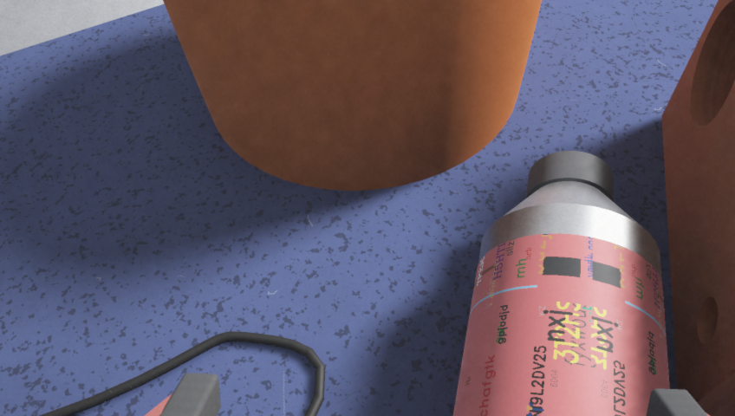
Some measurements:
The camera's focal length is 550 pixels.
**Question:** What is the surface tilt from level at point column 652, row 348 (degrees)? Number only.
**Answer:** 41

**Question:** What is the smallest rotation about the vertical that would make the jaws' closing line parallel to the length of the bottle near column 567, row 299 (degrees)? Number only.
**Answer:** 77

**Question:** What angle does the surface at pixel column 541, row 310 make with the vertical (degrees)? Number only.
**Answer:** 69

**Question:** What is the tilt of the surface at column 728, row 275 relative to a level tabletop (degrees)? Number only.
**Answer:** 90

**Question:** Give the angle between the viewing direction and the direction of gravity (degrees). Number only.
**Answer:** 38

